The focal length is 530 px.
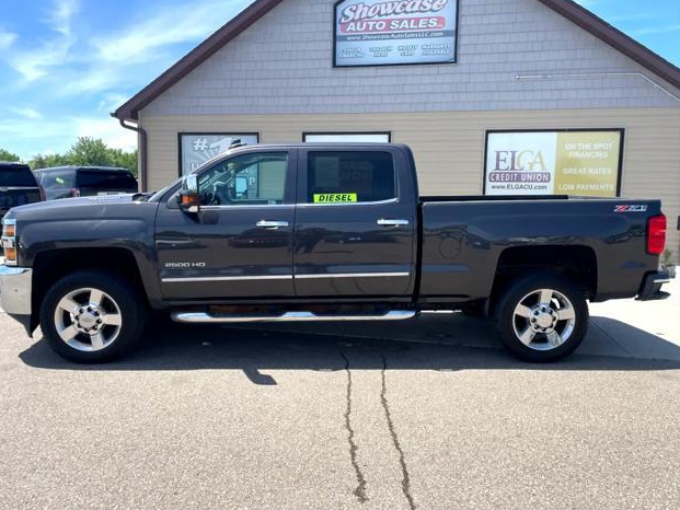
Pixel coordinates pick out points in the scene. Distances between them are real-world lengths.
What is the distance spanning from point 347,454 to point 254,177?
2.75 m

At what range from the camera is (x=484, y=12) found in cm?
1075

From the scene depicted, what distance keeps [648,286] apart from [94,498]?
15.4 ft

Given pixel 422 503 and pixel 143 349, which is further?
pixel 143 349

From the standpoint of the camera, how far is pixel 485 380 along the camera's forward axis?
442 cm

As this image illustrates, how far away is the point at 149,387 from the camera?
4181 millimetres

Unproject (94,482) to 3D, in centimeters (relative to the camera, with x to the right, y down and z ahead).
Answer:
(-133, 123, 283)

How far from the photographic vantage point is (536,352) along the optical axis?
482 cm

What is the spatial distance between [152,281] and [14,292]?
3.87ft

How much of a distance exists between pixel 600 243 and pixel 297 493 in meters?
3.50

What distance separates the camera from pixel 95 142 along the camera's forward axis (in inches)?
2664

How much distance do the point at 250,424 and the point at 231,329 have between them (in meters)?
2.48

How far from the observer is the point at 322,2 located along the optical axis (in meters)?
11.3

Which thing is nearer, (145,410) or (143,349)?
(145,410)

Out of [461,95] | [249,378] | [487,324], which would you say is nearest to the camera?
[249,378]

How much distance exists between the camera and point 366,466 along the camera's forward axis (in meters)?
3.00

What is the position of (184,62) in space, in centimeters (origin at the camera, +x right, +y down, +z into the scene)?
(-339, -418, 1144)

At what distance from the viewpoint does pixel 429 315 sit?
6770 mm

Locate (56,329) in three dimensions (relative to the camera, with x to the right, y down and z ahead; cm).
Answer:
(-252, 67, 465)

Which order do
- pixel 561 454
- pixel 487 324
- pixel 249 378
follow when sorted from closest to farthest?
pixel 561 454
pixel 249 378
pixel 487 324

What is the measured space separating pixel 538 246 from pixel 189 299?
128 inches

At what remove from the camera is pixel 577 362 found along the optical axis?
4897 millimetres

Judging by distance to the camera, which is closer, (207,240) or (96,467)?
(96,467)
